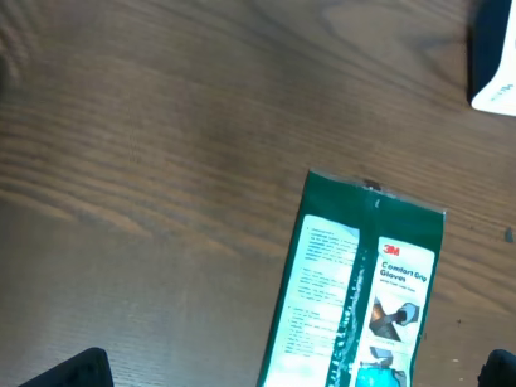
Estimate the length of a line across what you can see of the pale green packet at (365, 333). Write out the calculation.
Actual span: about 13.0 cm
Opposite edges: (276, 311), (417, 346)
Span in pixels = sqrt((417 - 276)^2 + (346 - 311)^2) = 145 px
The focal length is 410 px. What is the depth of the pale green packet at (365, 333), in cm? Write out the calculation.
Depth = focal length * actual span / span in pixels = 410 * 13.0 / 145 = 36.8 cm
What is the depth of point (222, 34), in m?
0.377
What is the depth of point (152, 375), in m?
0.324
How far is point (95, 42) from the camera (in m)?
0.350
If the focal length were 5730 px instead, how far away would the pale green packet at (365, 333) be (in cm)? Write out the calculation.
Depth = focal length * actual span / span in pixels = 5730 * 13.0 / 145 = 513.7 cm
